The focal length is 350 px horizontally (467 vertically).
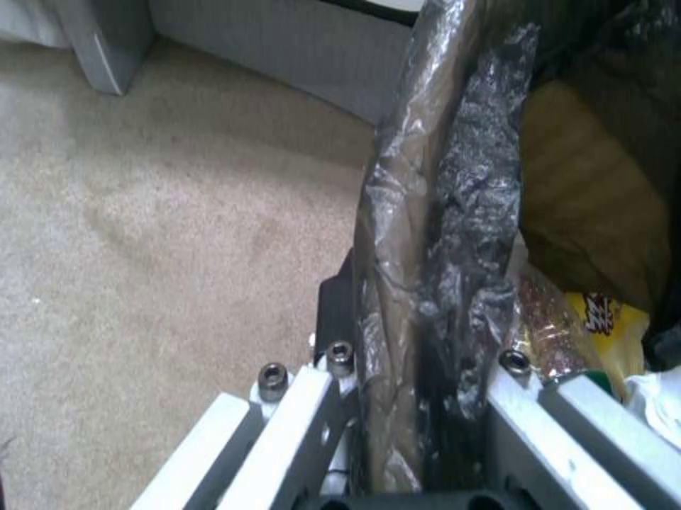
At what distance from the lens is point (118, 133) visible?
21.93 inches

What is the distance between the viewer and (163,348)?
433 mm

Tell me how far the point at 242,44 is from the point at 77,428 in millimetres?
517

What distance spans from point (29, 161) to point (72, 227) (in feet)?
0.395

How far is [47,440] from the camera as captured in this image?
0.373 meters

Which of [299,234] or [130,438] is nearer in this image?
[130,438]

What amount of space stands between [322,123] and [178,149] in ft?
0.818

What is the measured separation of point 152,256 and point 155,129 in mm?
189

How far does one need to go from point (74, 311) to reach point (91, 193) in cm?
14.7

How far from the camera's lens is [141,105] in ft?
1.933

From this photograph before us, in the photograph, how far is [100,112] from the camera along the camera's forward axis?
567 mm

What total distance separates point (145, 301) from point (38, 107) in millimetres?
338

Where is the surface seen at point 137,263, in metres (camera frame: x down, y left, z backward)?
(0.004, 0.277, -0.473)

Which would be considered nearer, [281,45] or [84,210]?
[84,210]

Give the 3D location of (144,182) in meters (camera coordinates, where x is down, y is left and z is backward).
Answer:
(-0.089, 0.300, -0.528)

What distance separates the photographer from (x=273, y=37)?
605 mm

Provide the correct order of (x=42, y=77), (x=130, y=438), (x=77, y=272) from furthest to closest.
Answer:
1. (x=42, y=77)
2. (x=77, y=272)
3. (x=130, y=438)

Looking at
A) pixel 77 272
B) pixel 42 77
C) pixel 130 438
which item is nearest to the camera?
pixel 130 438

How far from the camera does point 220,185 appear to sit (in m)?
0.547

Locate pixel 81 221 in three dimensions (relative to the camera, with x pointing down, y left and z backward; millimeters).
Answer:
(-41, 366, -486)

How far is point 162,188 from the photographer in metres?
0.529

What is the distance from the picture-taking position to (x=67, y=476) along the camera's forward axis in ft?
1.190
